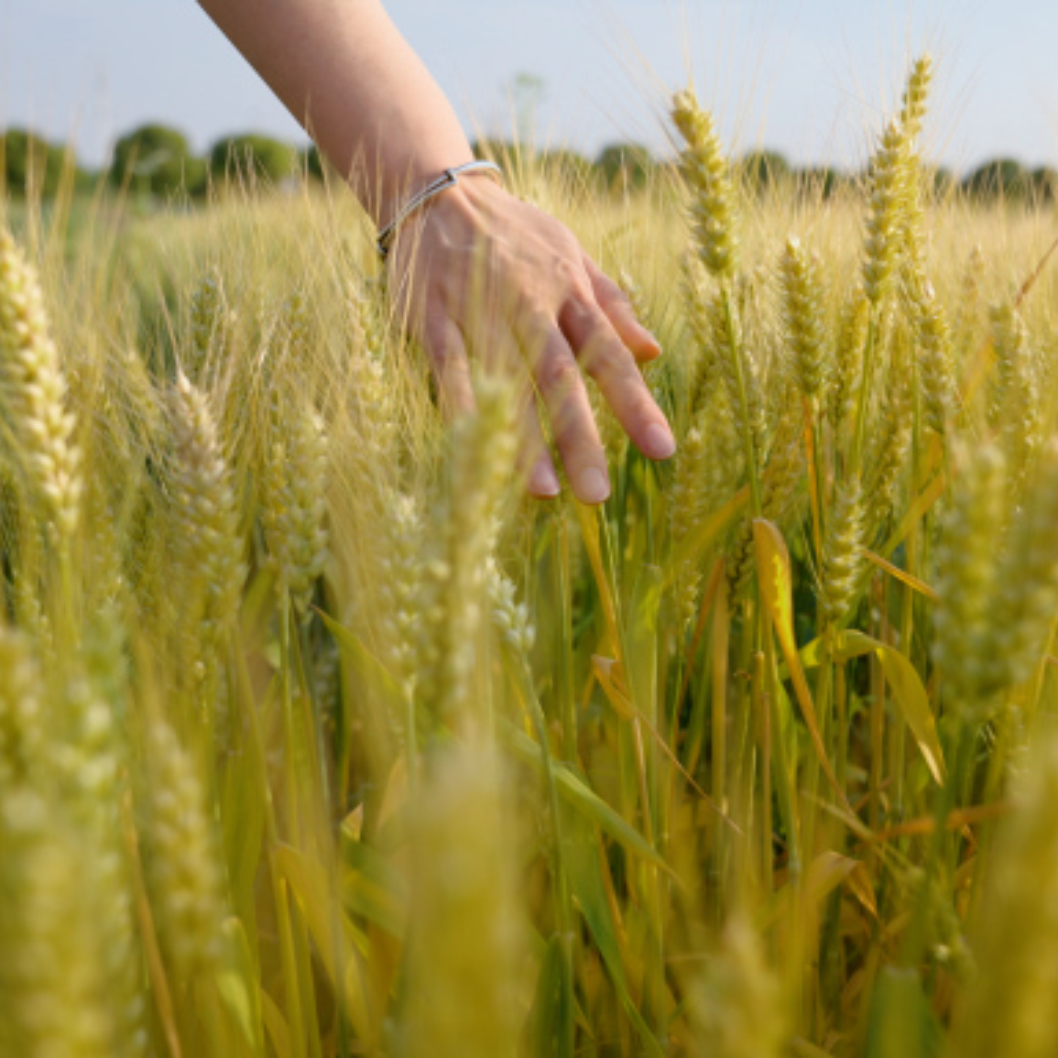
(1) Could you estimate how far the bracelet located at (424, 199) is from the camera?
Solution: About 0.518 meters.
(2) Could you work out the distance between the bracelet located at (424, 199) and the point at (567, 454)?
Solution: About 0.143 meters.
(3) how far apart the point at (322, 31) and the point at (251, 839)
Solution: About 0.332 meters.
